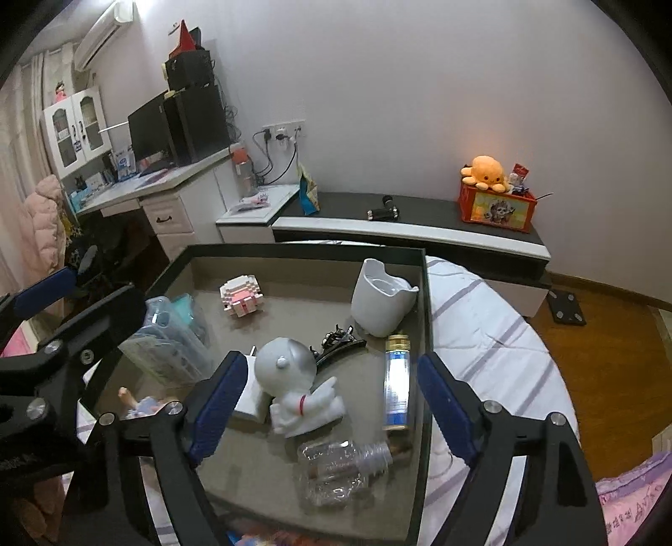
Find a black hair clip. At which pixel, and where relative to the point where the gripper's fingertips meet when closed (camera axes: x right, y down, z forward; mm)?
(336,344), offset (3, 11, 87)

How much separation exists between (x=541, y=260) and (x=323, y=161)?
108.4cm

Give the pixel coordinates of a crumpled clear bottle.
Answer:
(340, 462)

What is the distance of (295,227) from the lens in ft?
3.39

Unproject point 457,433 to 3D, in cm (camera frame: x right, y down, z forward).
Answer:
(4.0, 4.7, 6.7)

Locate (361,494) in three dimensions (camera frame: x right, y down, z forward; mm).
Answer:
(20, 138, 132)

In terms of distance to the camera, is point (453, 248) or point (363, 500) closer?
point (363, 500)

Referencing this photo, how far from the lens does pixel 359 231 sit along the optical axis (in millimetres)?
955

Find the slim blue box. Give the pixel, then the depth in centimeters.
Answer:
(397, 382), 17.5 centimeters

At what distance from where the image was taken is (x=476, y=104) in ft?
2.52

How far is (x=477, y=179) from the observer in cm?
83.8

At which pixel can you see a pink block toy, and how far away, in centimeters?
(241, 296), 25.1 centimeters

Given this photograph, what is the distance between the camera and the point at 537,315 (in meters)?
1.01

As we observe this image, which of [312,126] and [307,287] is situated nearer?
[307,287]

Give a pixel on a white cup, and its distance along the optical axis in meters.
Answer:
(380, 303), 0.206 meters

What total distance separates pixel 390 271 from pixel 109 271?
192.3 cm

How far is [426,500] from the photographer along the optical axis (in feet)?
0.40

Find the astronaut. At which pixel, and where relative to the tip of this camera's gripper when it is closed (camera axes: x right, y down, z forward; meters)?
(293, 382), offset (-0.025, 0.023, 0.025)

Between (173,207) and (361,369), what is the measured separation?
108.0cm

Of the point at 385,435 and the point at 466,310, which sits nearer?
the point at 385,435

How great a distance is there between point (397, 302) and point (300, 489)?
0.523ft

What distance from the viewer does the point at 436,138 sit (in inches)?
37.11

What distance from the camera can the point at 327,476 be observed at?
0.14 m
